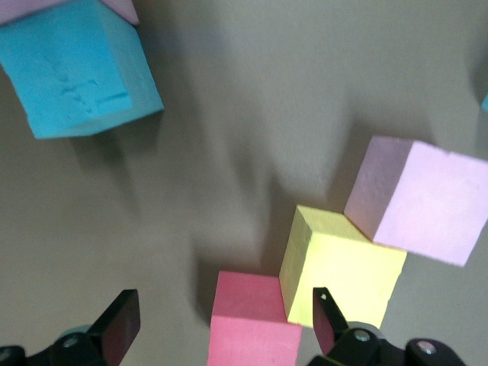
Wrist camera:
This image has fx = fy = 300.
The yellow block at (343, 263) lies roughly 7.2 cm from the fingertips.
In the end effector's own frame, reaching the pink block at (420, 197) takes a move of 11.1 cm right, 5.1 cm up and 0.9 cm forward.
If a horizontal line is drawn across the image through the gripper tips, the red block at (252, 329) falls below it.
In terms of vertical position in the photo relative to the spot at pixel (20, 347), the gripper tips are further up.
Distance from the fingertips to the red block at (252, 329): 4.2 cm.
